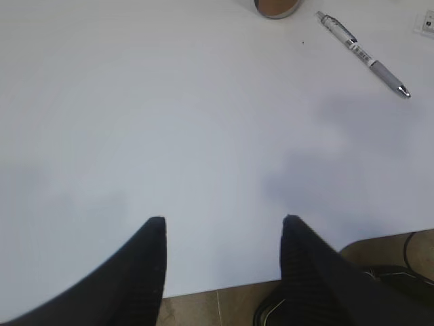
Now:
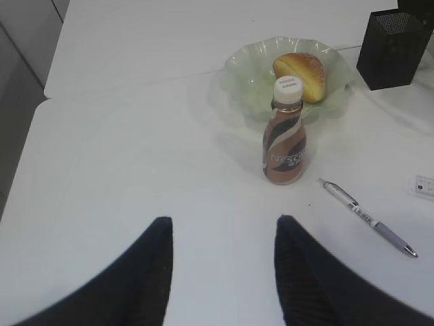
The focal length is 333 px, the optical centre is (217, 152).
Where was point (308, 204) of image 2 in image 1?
[302, 42]
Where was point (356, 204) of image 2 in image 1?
[354, 40]
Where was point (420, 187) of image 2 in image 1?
[429, 24]
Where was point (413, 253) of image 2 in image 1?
[407, 94]
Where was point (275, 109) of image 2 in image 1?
out of view
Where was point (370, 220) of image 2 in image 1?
[367, 58]
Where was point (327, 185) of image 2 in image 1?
[325, 20]
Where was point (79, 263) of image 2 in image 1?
[47, 100]
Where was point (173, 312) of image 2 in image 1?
[153, 148]
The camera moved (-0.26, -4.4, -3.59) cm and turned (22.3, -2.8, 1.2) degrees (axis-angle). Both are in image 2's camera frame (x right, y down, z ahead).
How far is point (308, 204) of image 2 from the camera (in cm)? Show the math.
Same point in image 1: (302, 42)
Lens distortion: small
Without the rotation = (302, 42) rotated by (-22.3, 2.8, -1.2) degrees = (314, 173)
Disparity in y = 173 - 204 = -31 px
Pixels from centre = 173 - 152 = 21 px
Depth = (focal length × move down - pixels from centre × move ahead) / disparity = (333 × (-4.4) - 21 × (-3.59)) / (-31) = (-1465.2 - (-75.39)) / (-31) = -1389.81 / (-31) = 44.8 cm
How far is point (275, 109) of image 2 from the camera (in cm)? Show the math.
Same point in image 1: out of view, so can't triangulate
Depth ≈ 39.1 cm
